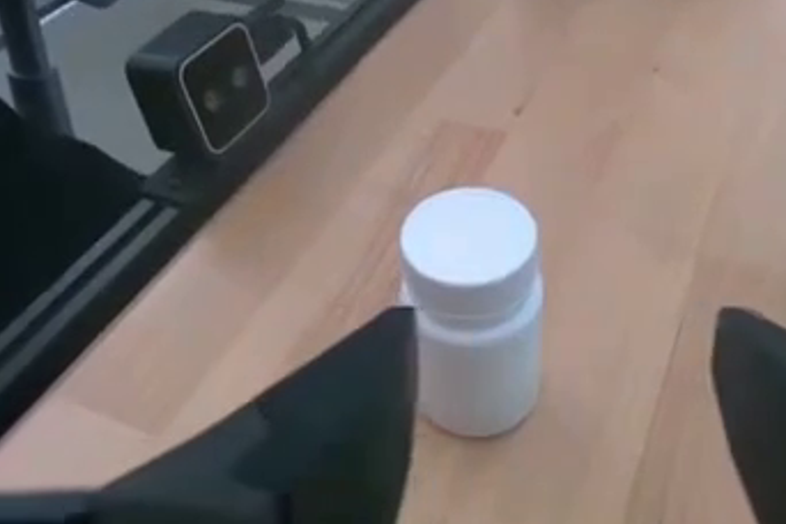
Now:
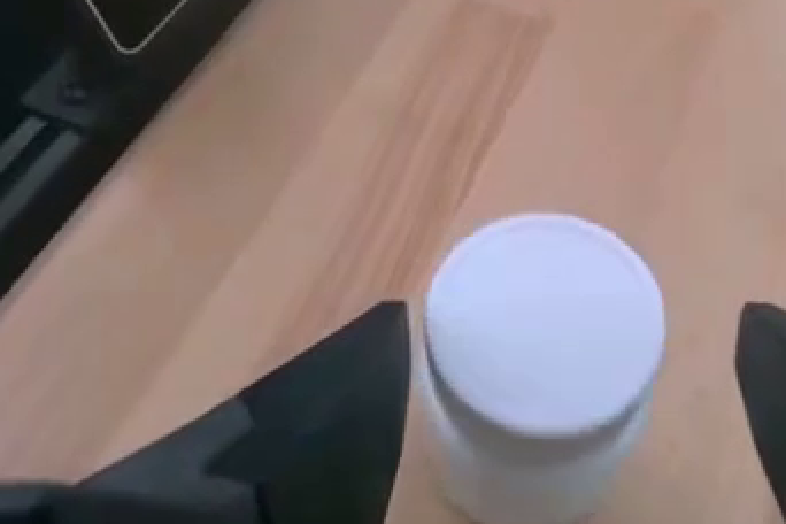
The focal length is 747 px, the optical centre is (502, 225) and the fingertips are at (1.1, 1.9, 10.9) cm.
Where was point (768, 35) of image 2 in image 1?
[660, 136]
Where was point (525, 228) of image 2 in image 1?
[459, 197]
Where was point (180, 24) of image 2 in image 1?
[248, 139]
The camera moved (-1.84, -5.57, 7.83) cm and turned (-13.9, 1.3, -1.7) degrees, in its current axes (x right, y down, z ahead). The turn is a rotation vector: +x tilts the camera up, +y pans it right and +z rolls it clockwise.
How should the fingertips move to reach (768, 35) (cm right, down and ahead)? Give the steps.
Same point in image 1: (660, 136)
Lens distortion: small
With the camera's turn undone = (660, 136) rotated by (13.9, -1.3, 1.7) degrees = (657, -51)
Shift in x = 657 - 768 = -111 px
Pixels from centre = 657 - 502 = 155 px
Depth = (focal length · move right - pixels from centre · move ahead) / shift = (747 · (-1.84) - 155 · 7.83) / (-111) = (-1374.48 - 1213.65) / (-111) = -2588.13 / (-111) = 23.3 cm
Right of the camera = (x - centre x) · depth / focal length = (768 - 502) · 23.3 / 747 = 8.3 cm
Down from the camera = (y - centre y) · depth / focal length = (35 - 225) · 23.3 / 747 = -5.9 cm
Offset = (right, down, depth) - fingertips = (8.3, -5.9, 23.3) - (1.1, 1.9, 10.9) = (7.2, -7.8, 12.4) cm
Would closing now pinch that exact spot? no
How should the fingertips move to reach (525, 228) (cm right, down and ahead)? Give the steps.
Same point in image 1: (459, 197)
Lens distortion: small
With the camera's turn undone = (459, 197) rotated by (13.9, -1.3, 1.7) degrees = (443, 8)
Shift in y = 8 - 228 = -220 px
Pixels from centre = 8 - 225 = -217 px
Depth = (focal length · move down - pixels from centre · move ahead) / shift = (747 · (-5.57) - (-217) · 7.83) / (-220) = (-4160.79 - (-1699.11)) / (-220) = -2461.68 / (-220) = 11.2 cm
Right of the camera = (x - centre x) · depth / focal length = (525 - 502) · 11.2 / 747 = 0.3 cm
Down from the camera = (y - centre y) · depth / focal length = (228 - 225) · 11.2 / 747 = 0.0 cm
Offset = (right, down, depth) - fingertips = (0.3, 0.0, 11.2) - (1.1, 1.9, 10.9) = (-0.8, -1.9, 0.3) cm
Would closing now pinch that exact spot? maybe
